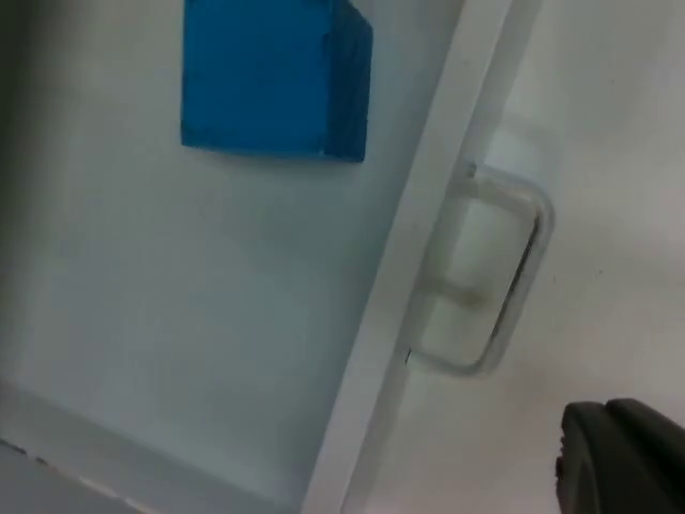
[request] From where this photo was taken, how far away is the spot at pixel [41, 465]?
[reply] 0.298 m.
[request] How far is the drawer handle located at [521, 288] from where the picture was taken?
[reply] 0.234 m.
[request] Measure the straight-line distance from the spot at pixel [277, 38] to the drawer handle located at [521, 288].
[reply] 0.119 m.
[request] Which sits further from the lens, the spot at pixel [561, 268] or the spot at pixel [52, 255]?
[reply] The spot at pixel [52, 255].
